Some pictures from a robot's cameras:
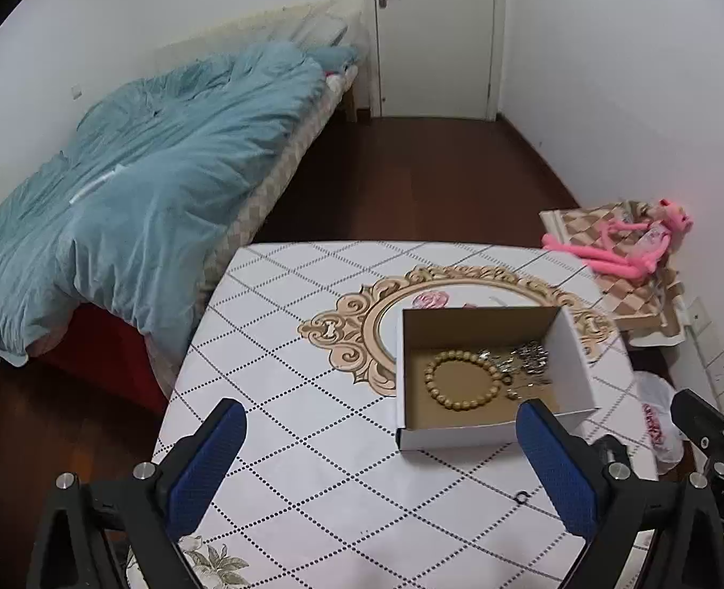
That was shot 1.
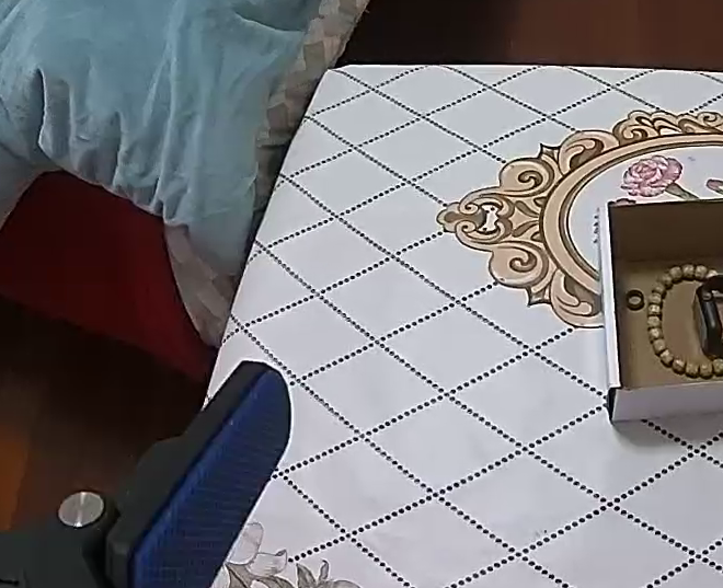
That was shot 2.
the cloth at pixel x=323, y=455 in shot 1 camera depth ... 0.291m
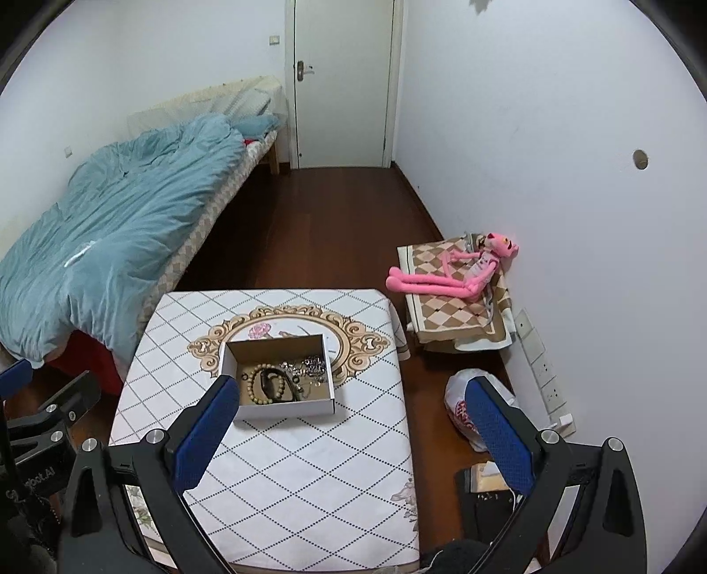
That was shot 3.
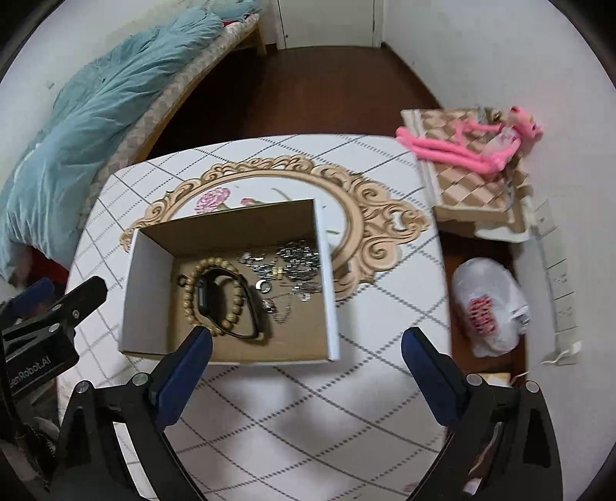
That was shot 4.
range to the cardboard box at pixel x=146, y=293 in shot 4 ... 0.200m
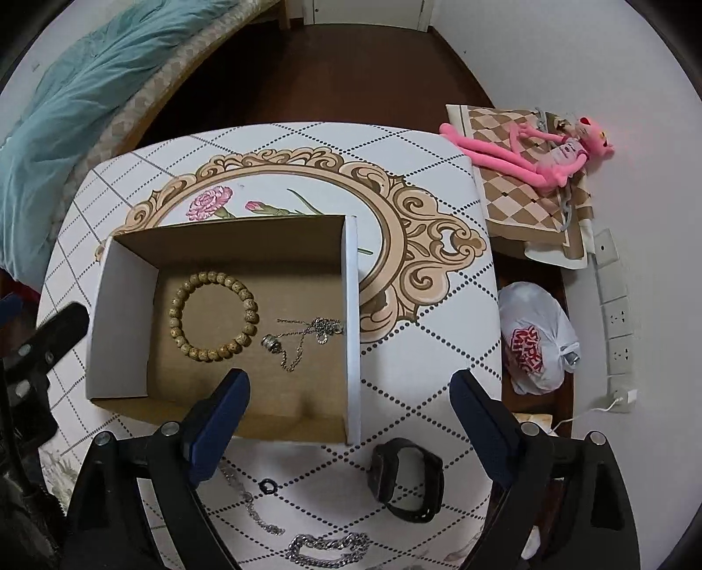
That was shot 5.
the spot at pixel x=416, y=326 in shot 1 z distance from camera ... 0.332m
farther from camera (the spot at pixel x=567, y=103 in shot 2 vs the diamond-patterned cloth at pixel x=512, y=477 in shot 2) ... the spot at pixel x=567, y=103 in shot 2
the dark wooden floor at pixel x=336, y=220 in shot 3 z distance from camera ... 1.692m
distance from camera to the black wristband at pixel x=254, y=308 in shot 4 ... 0.202m
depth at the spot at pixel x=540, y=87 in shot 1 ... 1.335m
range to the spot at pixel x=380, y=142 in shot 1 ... 1.861m
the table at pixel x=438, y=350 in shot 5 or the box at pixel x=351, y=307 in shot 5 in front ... the box
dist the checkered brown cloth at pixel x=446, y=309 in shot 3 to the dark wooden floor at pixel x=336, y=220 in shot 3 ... 1.050m
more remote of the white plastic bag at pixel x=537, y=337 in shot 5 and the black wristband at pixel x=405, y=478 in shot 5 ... the white plastic bag
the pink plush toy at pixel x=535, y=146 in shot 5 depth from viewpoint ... 0.552m
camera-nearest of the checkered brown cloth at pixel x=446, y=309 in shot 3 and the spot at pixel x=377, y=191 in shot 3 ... the checkered brown cloth at pixel x=446, y=309 in shot 3
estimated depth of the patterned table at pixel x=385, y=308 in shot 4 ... 0.214m
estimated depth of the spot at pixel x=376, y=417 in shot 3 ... 0.427m
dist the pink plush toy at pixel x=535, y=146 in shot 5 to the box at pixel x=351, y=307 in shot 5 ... 0.815m
